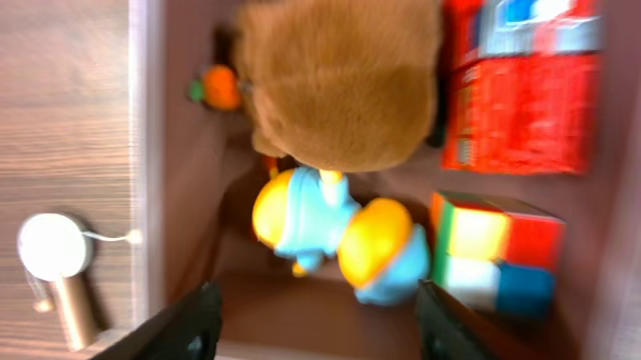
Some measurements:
Should I advise someone starting from the blue-yellow duck toy to search to the left in the image for the colour cube near 499,235?
No
Looking at a see-through print of this image from the printed side, is the colour cube near 499,235 to the left or right of the brown plush?
Right
